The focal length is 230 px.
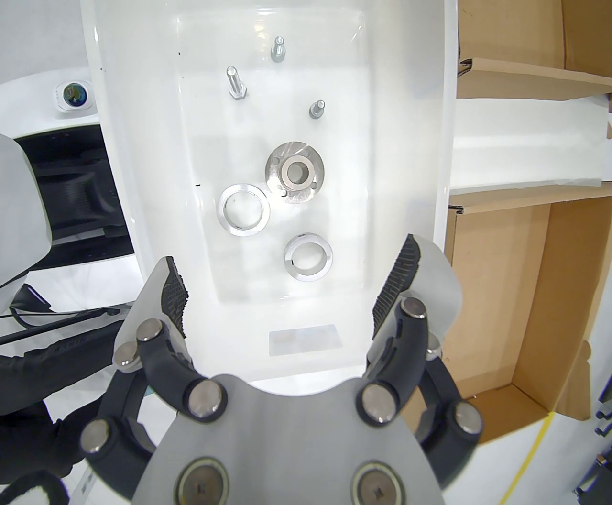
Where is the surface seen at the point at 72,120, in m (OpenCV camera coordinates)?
(-0.467, -0.265, 0.456)

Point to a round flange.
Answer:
[293,172]

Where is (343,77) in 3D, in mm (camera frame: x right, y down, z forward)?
(45, -154, 203)

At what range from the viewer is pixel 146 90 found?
6.26 inches

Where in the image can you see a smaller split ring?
[308,256]

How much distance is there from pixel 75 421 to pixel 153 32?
104.2 centimetres

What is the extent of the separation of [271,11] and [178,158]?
0.497 feet

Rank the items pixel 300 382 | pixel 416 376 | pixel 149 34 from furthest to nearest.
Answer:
1. pixel 300 382
2. pixel 149 34
3. pixel 416 376

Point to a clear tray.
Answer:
(401,144)

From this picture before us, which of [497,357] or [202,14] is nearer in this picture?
[202,14]

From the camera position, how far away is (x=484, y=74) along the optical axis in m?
0.16

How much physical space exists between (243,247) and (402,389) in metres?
0.20

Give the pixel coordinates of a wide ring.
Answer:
(243, 211)

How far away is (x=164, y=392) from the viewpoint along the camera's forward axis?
2.51 inches

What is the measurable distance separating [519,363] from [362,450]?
45.6cm

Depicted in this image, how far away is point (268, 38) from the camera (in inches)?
7.44

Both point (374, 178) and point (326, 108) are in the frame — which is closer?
point (326, 108)

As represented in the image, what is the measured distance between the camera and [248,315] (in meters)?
0.26

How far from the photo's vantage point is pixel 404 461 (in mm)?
47

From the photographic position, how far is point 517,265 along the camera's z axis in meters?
0.28

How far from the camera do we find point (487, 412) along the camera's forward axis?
1.005ft
